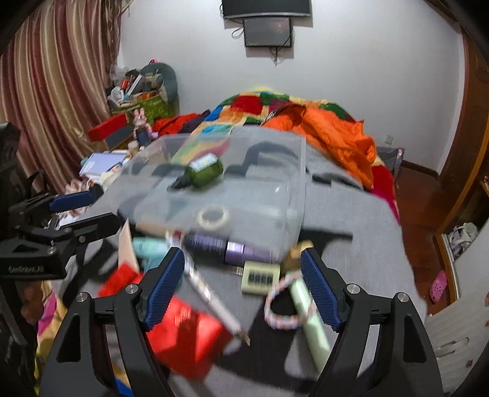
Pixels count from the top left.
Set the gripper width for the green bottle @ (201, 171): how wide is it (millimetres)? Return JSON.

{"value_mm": 41}

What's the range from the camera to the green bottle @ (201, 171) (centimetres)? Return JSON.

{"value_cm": 27.5}

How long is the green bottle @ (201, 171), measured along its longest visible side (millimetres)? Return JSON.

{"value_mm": 90}

